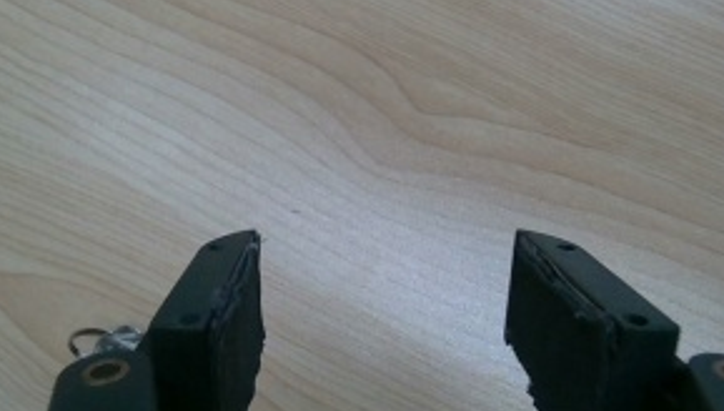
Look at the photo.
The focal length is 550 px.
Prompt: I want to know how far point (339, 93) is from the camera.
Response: That's 19.8 cm.

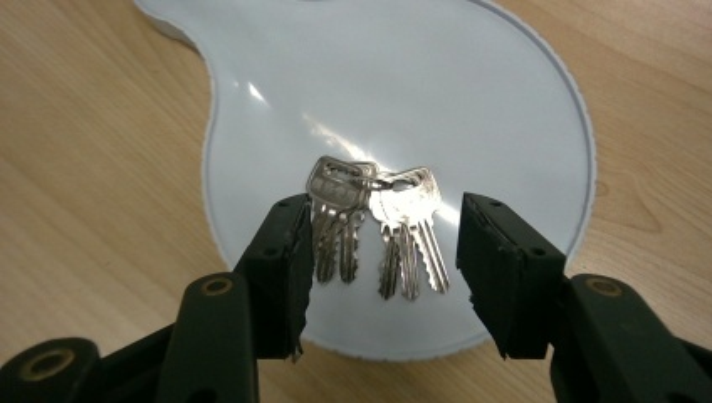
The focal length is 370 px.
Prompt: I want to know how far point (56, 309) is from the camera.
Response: That's 17.8 cm.

